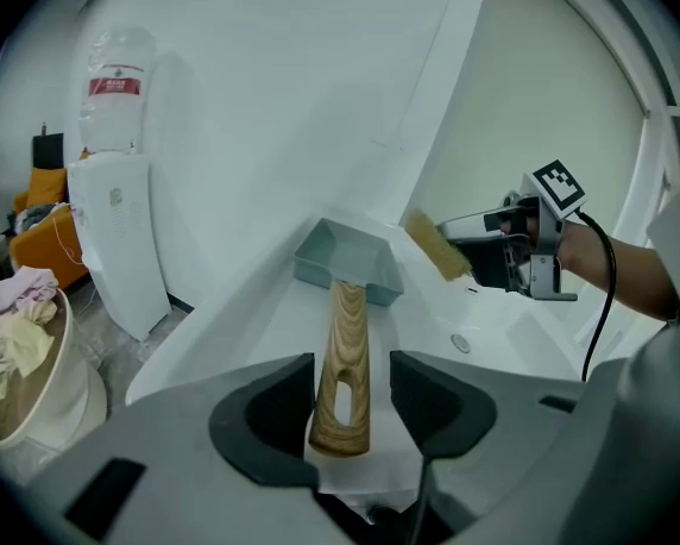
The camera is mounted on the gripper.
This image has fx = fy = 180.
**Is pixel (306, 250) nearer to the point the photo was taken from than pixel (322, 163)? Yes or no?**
Yes.

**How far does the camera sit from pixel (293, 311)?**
Roughly 8.1 in.

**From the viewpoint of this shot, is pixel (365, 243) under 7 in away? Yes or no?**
No.

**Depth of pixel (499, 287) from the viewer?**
Roughly 7.5 in.

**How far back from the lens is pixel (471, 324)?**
Roughly 19.3 in.

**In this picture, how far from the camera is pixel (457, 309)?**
Roughly 18.7 in.

